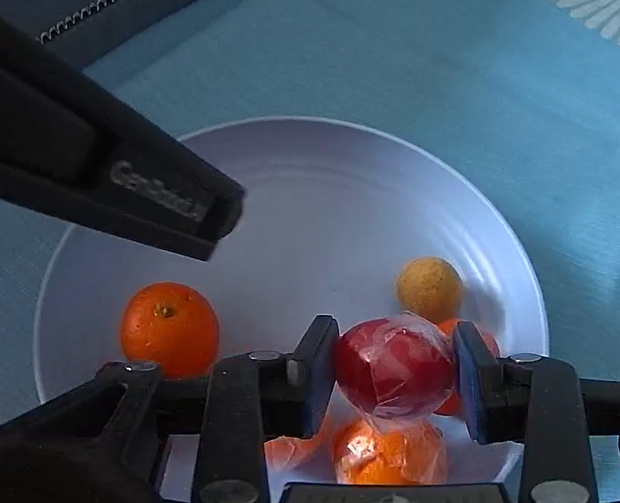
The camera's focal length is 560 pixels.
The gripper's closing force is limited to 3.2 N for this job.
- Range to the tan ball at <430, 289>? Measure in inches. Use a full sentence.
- The distance from the camera to the tan ball at <430, 289> is 8.5 in.
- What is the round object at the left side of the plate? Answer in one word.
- Orange
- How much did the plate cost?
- The photo can't show what the plate cost.
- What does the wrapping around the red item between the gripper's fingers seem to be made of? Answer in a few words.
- Clear plastic film
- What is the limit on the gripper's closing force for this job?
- The closing force is limited to 3.2 N.
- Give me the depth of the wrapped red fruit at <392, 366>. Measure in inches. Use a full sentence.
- The camera's distance to the wrapped red fruit at <392, 366> comes out to 4.7 in.
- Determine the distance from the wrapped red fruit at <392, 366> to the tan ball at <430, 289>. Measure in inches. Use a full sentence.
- Between the wrapped red fruit at <392, 366> and the tan ball at <430, 289>, the distance is 3.9 in.
